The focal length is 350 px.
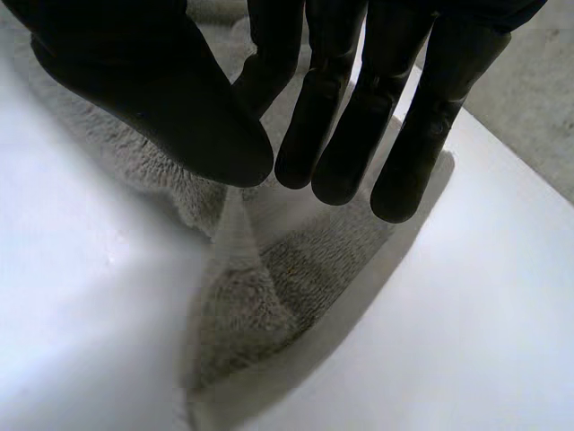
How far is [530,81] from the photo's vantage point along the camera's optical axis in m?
0.537

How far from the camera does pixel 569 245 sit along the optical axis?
0.441 m

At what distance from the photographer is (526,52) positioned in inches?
20.94

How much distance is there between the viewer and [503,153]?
55.4 cm

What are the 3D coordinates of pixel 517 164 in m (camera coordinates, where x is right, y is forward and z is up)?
(0.367, 0.549, 0.075)

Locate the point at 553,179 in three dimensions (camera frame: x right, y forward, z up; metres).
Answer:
(0.421, 0.545, 0.052)

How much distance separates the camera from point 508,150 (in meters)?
0.570

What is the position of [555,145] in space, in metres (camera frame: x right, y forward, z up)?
(0.415, 0.534, 0.103)

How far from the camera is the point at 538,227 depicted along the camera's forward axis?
0.437 meters

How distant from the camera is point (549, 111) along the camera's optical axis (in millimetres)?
530

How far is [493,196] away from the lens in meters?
0.437

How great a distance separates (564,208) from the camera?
511mm
